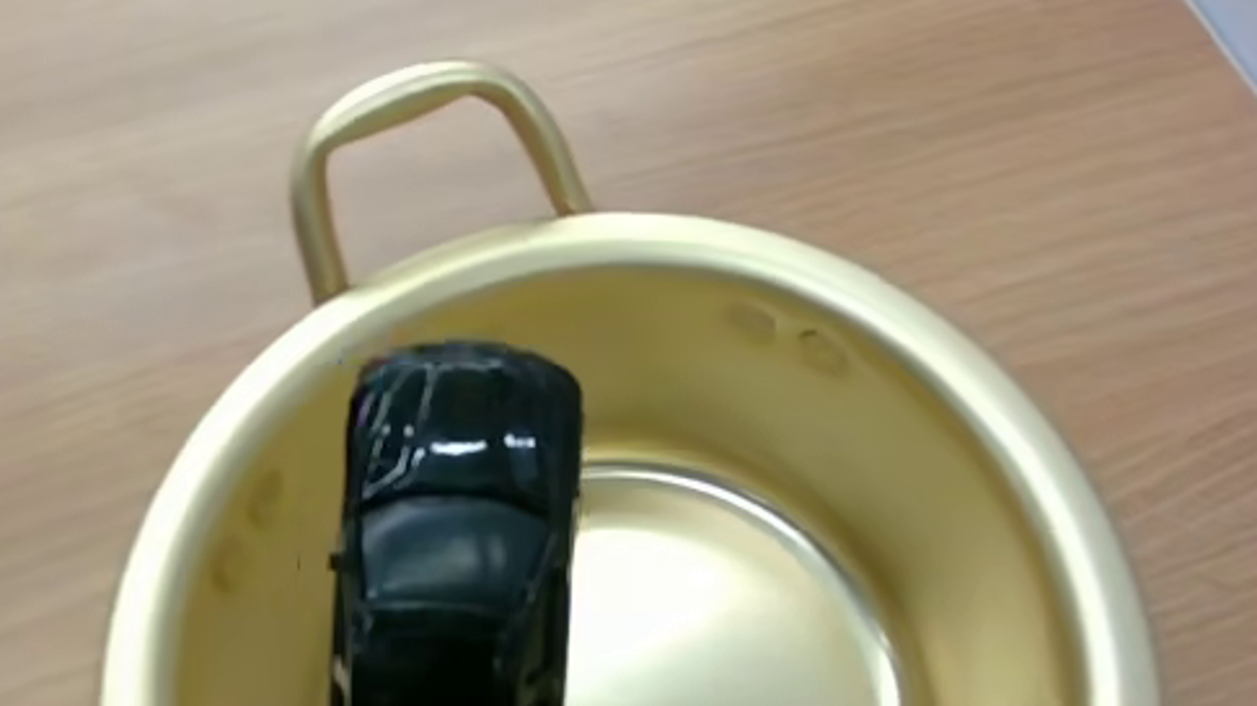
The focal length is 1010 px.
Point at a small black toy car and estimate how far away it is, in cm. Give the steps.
Pixel: (453, 624)
Endpoints: (335, 632), (565, 645)
Apparent span = √((565 - 335)² + (645 - 632)²) = 230 px
True span ≈ 2.5 cm
Distance from the camera = focal length · true span / apparent span = 1010 · 2.5 / 230 = 11.0 cm
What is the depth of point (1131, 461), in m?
0.234
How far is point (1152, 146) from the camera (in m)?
0.271
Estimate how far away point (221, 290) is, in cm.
27.3
